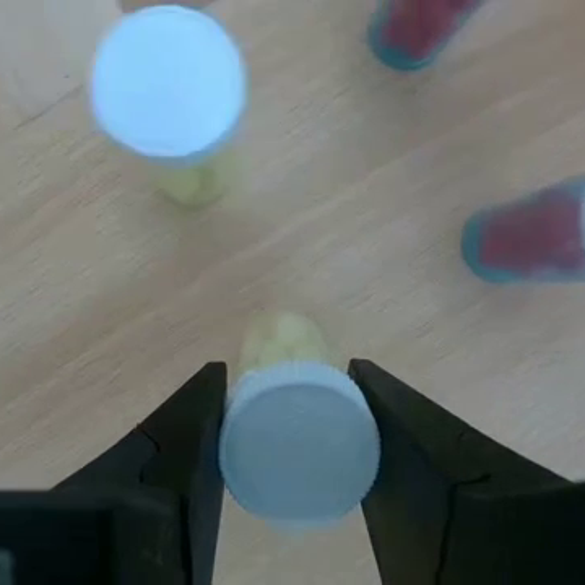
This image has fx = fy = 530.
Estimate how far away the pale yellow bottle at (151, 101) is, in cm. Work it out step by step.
Actual span ≈ 2.6 cm
Edges: (90, 95), (240, 112)
Span in the image = √((240 − 90)² + (112 − 95)²) = 151 px
Depth = focal length × actual span ÷ span in the image = 530 × 2.6 ÷ 151 = 9.1 cm
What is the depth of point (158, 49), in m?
0.089
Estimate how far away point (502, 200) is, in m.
0.151
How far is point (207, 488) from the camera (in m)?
0.086
